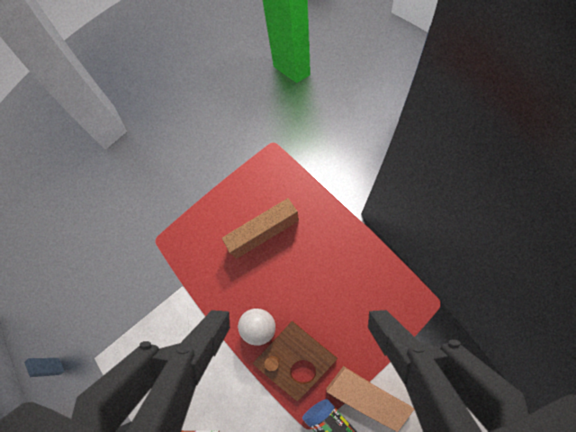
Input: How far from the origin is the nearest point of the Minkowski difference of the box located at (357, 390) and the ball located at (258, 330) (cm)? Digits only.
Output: 11.8
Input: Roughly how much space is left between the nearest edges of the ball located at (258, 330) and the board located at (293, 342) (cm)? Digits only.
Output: 0.7
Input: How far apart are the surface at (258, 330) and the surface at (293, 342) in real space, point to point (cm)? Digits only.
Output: 6.5
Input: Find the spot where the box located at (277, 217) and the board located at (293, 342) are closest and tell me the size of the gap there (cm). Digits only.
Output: 13.8
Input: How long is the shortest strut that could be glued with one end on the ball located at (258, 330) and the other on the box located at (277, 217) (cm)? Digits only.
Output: 9.3
